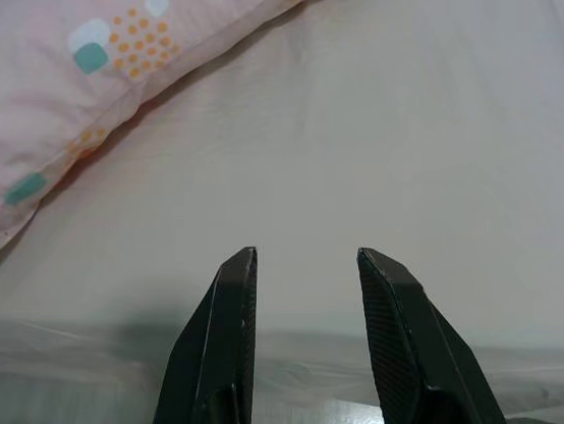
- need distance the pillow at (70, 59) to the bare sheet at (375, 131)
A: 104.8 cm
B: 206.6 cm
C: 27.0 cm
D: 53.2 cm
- C
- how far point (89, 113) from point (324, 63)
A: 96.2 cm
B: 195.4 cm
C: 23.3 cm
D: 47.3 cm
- C
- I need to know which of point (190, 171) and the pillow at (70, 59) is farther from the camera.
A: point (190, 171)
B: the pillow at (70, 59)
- A
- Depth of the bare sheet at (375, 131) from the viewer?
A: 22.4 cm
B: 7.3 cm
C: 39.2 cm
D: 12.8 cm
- C
